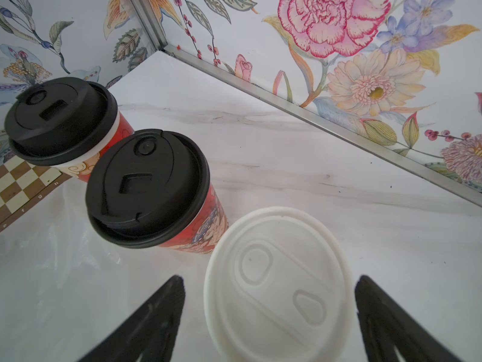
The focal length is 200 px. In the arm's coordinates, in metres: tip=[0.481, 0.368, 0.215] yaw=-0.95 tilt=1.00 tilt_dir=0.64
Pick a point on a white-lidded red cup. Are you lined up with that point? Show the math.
White-lidded red cup: at (280, 282)
Where the gripper would land, going straight down: (270, 290)
Offset right in the image ~ 0.006 m
Offset up in the image ~ 0.005 m
Image right, in the arm's axes = (cos(yaw), sin(yaw)) = (cos(-0.95), sin(-0.95)) = (0.582, -0.813)
Image up, in the arm's axes = (-sin(yaw), cos(yaw)) = (0.813, 0.582)
Move = offset right * image right + offset up * image up = 0.006 * (0.582, -0.813) + 0.005 * (0.813, 0.582) = (0.008, -0.002) m
New position = tip + move = (0.481, 0.368) + (0.008, -0.002) = (0.489, 0.366) m
Distance to move = sqrt(0.008**2 + (-0.002)**2) = 0.008 m
Lined up (within 0.02 m)? 0.008 < 0.02, so yes
